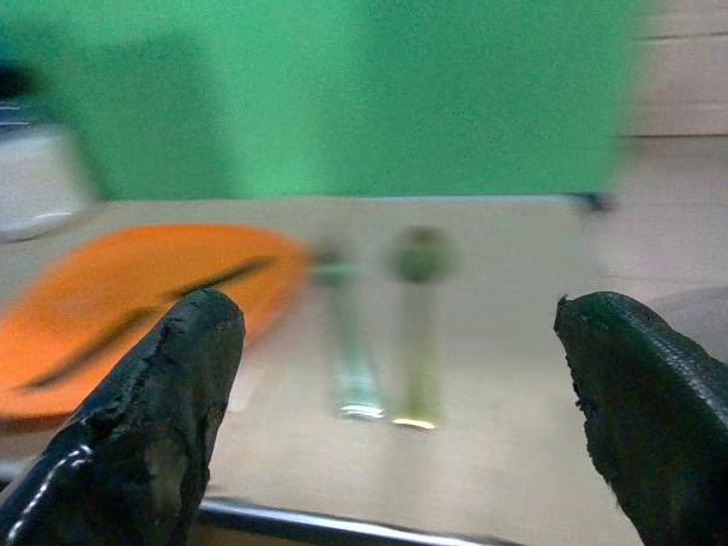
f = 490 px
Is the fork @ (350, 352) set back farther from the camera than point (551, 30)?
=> No
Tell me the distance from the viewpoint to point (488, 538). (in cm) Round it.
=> ~20 cm
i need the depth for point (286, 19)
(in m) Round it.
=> ~0.44 m
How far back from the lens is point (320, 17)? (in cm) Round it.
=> ~43 cm
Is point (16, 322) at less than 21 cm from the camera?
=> No
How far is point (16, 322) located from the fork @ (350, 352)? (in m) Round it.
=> ~0.26 m
